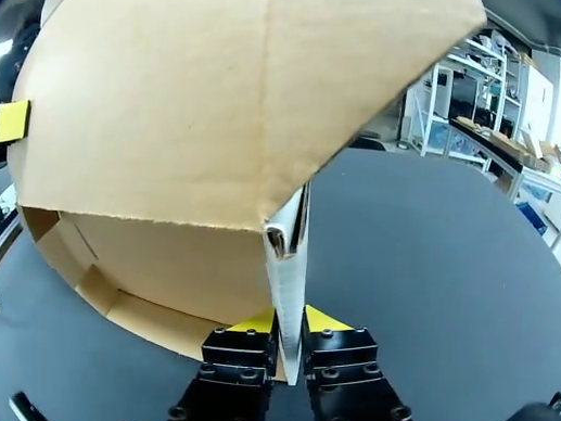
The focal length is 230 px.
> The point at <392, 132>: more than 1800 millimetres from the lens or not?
Yes.
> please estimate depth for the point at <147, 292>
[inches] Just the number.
6.3
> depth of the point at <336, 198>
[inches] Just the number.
12.3
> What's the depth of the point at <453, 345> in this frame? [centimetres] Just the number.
12.2
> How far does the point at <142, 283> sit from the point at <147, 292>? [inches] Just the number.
0.6
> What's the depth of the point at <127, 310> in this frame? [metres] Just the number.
0.172
